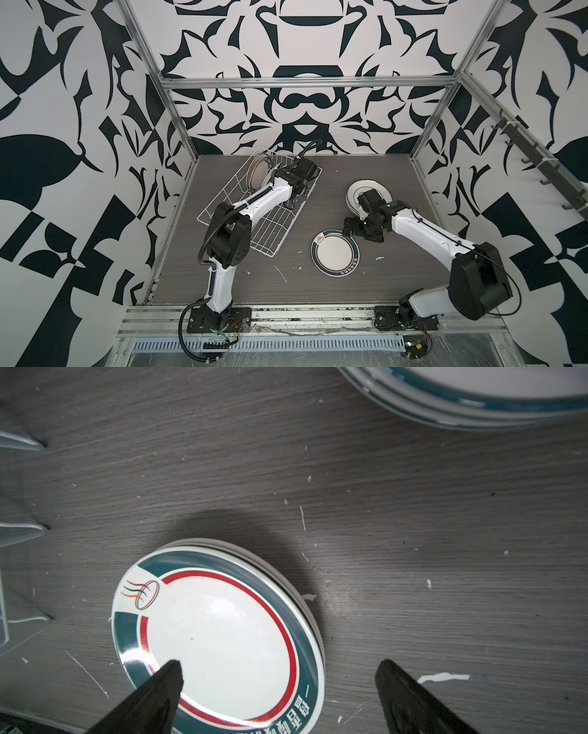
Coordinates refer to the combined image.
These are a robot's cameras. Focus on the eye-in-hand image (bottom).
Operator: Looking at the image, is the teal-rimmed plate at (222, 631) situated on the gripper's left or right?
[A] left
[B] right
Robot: [A]
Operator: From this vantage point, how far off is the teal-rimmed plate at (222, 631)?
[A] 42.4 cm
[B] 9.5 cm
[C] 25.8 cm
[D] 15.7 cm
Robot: [D]
